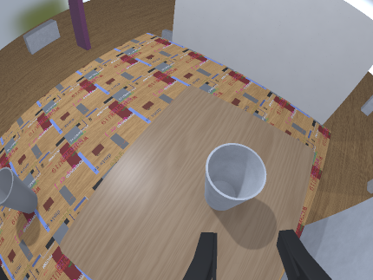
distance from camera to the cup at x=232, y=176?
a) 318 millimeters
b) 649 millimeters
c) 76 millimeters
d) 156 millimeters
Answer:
a
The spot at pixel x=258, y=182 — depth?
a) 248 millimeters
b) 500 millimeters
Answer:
a
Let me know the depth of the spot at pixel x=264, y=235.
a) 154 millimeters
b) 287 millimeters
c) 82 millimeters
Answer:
b
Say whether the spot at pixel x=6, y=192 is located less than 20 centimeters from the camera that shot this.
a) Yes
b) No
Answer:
b
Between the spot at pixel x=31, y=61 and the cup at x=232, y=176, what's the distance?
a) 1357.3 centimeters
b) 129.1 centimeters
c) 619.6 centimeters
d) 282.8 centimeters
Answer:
d
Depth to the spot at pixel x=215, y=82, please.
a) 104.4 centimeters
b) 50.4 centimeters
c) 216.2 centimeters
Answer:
b
